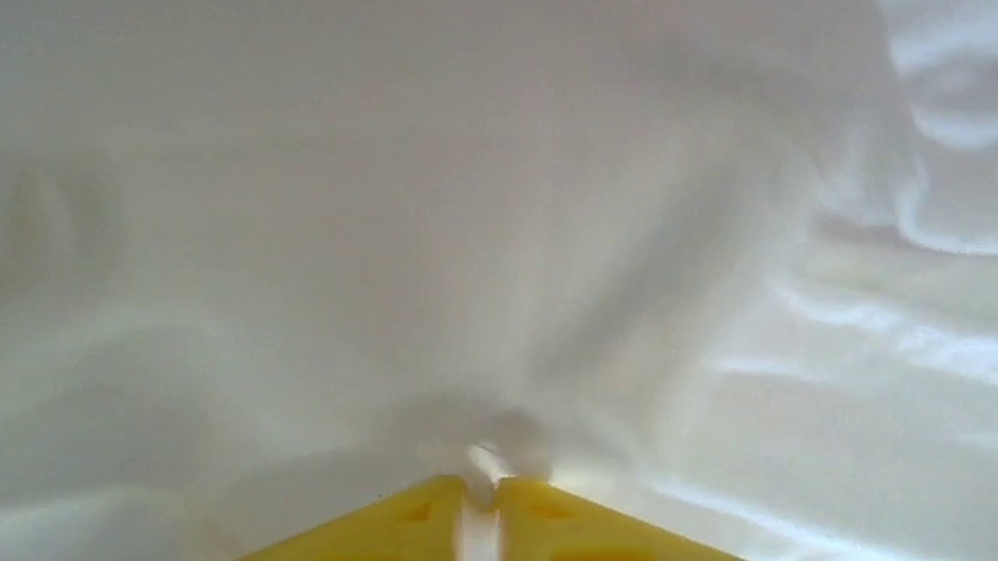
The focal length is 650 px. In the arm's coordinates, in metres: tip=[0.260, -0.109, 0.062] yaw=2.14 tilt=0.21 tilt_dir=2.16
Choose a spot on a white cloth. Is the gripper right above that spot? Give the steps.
White cloth: at (437, 204)
Going straight down, the gripper lands at: (431, 347)
Offset right in the picture ≈ 0.003 m
Offset up in the picture ≈ 0.031 m
Picture right, in the arm's axes = (cos(yaw), sin(yaw)) = (cos(2.14), sin(2.14)) = (-0.539, 0.842)
Picture up, in the arm's axes = (-sin(yaw), cos(yaw)) = (-0.842, -0.539)
Move = offset right * picture right + offset up * picture up = 0.003 * (-0.539, 0.842) + 0.031 * (-0.842, -0.539) = (-0.028, -0.014) m
Goal = tip + move = (0.260, -0.109) + (-0.028, -0.014) = (0.232, -0.123) m
Length of the move = sqrt((-0.028)^2 + (-0.014)^2) = 0.031 m
Lined up (within 0.02 m)? 0.031 >= 0.02, so no
